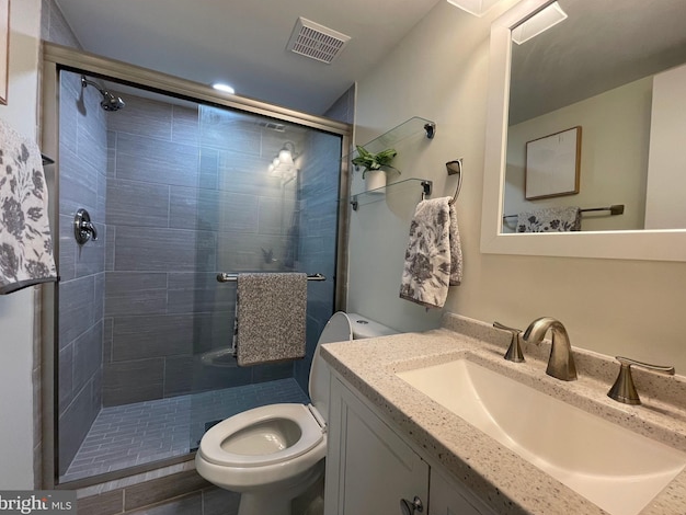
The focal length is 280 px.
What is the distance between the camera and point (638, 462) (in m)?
0.50

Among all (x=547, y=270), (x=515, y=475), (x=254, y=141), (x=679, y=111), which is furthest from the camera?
(x=254, y=141)

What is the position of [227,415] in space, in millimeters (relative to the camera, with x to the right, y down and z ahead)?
(-668, 914, 1622)

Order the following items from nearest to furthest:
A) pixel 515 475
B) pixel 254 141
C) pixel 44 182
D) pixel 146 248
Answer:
pixel 515 475, pixel 44 182, pixel 254 141, pixel 146 248

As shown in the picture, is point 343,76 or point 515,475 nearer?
point 515,475

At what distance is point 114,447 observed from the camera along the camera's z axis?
158cm

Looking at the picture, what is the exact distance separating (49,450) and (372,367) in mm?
1527

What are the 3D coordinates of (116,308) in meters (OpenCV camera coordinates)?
(-1.61, 0.36, 1.98)

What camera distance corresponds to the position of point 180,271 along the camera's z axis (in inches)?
83.5

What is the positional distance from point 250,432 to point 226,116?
63.7 inches

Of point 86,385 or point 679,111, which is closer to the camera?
point 679,111

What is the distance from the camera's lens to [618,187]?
668mm

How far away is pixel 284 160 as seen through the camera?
5.38ft

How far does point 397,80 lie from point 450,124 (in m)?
0.50

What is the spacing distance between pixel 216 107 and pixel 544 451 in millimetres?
1883

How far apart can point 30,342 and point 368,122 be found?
1.86 meters

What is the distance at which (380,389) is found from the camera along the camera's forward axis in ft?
2.01

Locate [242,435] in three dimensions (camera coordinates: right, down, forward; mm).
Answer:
(-465, 824, 1301)

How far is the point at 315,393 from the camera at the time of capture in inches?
56.6

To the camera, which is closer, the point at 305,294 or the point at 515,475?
the point at 515,475

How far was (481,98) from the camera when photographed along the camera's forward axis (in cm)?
97

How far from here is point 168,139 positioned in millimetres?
2071

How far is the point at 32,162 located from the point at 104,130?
49.5 inches
